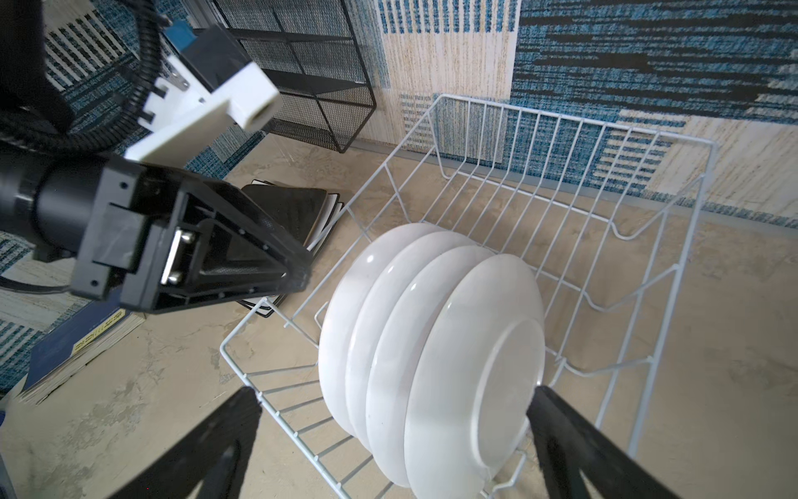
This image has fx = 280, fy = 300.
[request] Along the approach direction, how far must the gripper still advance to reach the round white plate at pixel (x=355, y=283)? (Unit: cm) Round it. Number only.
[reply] 12
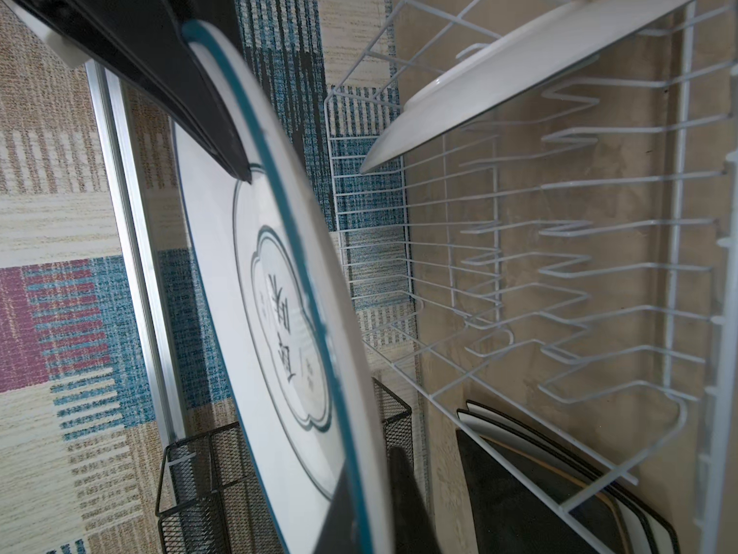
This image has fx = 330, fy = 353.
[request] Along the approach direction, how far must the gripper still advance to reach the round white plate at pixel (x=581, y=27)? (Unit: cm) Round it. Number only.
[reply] 9
